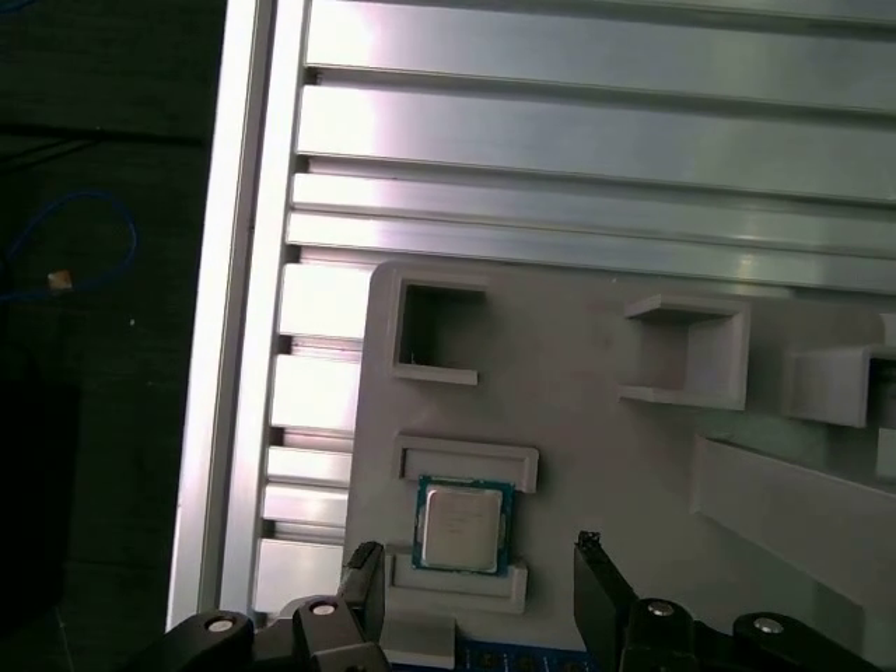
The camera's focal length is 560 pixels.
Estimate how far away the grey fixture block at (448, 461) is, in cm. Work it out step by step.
Real size ≈ 5.6 cm
Edges: (395, 456), (536, 470)
Apparent size = √((536 − 395)² + (470 − 456)²) = 142 px
Depth = focal length × real size / apparent size = 560 × 5.6 / 142 = 22.1 cm
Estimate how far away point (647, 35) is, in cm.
24.3
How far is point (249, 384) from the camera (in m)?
0.241
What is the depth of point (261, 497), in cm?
24.0
